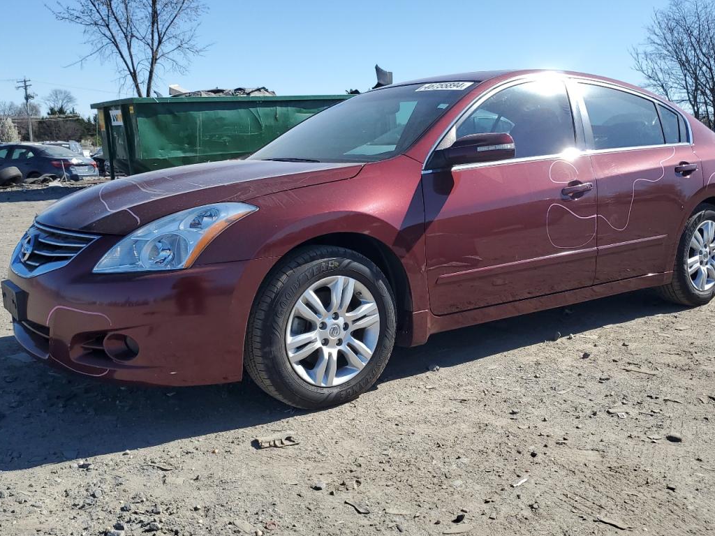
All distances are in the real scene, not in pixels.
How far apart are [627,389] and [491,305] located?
83cm

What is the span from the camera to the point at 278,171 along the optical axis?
392cm

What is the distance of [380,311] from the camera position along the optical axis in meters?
3.75

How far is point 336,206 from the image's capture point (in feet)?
11.8

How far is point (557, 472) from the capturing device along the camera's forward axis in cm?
295

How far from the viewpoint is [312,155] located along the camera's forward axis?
14.3 ft

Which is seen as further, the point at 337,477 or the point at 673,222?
the point at 673,222

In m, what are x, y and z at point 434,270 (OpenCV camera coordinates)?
(0.40, 0.01, 3.90)

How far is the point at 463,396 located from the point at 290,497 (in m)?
1.29

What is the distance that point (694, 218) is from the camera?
5151 mm

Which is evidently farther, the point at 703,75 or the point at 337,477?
the point at 703,75

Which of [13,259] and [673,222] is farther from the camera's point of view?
[673,222]

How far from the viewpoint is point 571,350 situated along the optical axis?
179 inches

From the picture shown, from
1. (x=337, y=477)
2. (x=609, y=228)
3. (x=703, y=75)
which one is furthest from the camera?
(x=703, y=75)

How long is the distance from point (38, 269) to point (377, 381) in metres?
1.78

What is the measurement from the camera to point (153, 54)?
26.8m

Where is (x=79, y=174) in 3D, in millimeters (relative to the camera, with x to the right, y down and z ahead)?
(-7880, -2639, 21796)

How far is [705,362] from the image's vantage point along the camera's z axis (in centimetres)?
422

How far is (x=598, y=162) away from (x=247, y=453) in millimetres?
2773

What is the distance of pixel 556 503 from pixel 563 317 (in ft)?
8.98

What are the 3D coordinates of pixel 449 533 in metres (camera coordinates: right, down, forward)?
(0.30, 0.88, 2.51)

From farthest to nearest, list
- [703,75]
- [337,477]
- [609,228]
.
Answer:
1. [703,75]
2. [609,228]
3. [337,477]

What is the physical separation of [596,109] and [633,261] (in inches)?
39.0
